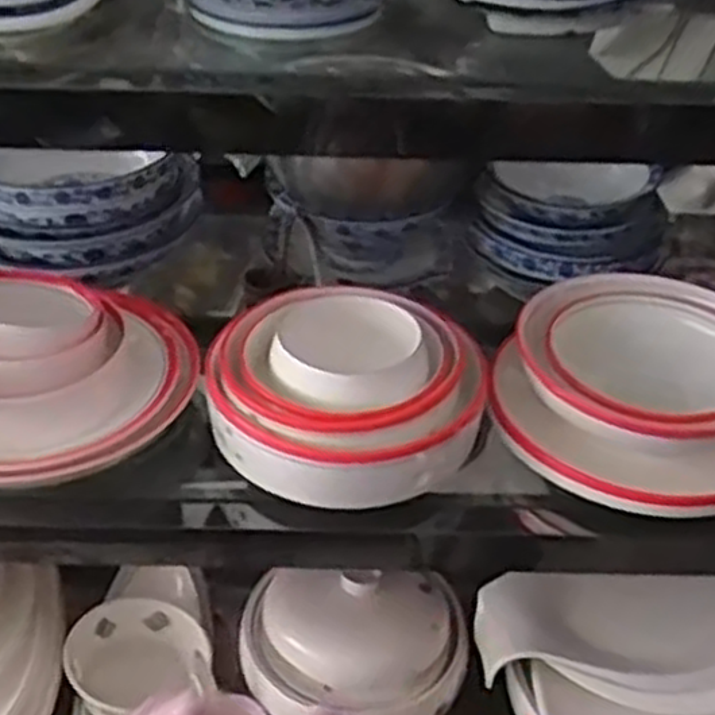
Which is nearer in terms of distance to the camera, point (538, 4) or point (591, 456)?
point (538, 4)

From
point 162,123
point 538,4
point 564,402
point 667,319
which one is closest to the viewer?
point 538,4

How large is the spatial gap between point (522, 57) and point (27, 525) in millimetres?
611

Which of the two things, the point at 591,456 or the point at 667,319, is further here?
the point at 667,319

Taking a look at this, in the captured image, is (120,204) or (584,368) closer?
(584,368)

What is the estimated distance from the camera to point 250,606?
101.5 cm

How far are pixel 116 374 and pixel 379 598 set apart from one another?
1.186 feet

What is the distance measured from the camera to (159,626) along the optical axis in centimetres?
112.5

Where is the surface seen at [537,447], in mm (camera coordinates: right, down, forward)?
(163, 81, 879)

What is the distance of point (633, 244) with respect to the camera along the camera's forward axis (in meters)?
1.06

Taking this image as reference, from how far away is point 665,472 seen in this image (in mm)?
847

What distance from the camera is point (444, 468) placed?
847 mm

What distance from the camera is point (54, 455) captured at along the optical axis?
0.88m

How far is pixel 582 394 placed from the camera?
0.84 m

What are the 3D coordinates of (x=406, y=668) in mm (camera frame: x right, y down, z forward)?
(51, 324, 1011)

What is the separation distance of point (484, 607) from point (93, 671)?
455 mm

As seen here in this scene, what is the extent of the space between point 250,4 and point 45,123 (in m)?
1.10

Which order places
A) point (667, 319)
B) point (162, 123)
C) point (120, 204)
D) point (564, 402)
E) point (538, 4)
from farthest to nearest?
point (162, 123)
point (120, 204)
point (667, 319)
point (564, 402)
point (538, 4)

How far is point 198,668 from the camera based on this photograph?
1019 mm

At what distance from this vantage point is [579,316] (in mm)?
942

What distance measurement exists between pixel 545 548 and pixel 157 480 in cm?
58.1

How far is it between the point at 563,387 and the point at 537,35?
0.984ft

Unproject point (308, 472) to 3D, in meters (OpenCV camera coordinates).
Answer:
(-0.041, 0.096, 0.804)
